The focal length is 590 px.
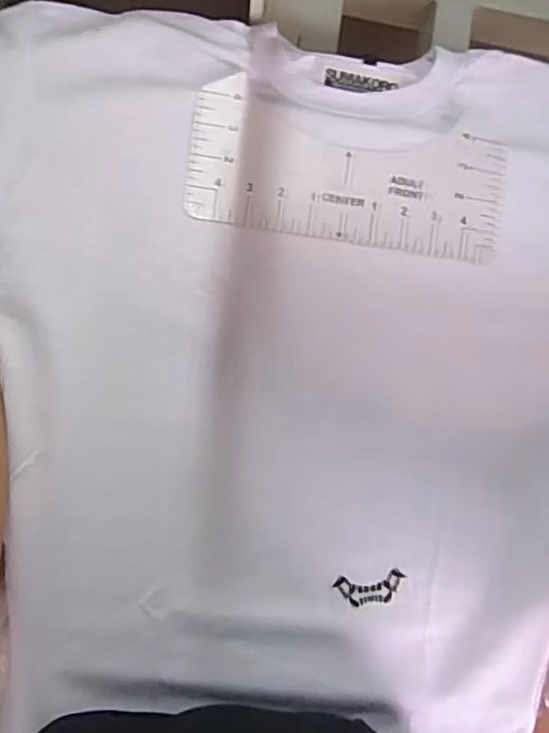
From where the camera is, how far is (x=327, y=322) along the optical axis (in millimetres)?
461

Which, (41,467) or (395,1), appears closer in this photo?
(41,467)

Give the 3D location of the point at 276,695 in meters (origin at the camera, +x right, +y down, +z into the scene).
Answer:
(0.002, 0.253, 0.449)

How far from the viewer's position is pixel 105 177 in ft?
1.476

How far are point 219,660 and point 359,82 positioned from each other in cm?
48.0

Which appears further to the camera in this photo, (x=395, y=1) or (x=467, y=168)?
(x=395, y=1)

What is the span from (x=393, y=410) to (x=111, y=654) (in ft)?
0.936

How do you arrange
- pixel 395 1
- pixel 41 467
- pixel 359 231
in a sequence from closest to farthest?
pixel 41 467 < pixel 359 231 < pixel 395 1

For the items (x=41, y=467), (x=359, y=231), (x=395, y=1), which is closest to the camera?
(x=41, y=467)

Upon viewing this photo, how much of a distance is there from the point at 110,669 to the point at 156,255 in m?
0.317

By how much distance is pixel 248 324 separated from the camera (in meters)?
0.459

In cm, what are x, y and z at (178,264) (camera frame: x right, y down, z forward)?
(-7.5, -7.9, 45.8)

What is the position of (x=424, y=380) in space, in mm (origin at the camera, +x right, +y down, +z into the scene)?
(120, 11, 467)

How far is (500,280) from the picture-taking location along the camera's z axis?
1.588ft

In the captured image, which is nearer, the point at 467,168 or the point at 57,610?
the point at 57,610

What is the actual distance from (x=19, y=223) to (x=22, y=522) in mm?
220

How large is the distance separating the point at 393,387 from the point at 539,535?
165mm

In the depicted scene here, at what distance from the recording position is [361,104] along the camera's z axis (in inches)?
19.20

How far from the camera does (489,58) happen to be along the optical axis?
0.502 metres

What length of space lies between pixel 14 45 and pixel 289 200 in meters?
0.239

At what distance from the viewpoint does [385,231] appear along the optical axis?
0.476 meters

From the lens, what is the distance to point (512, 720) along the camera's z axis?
0.468 m

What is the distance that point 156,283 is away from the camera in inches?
17.90
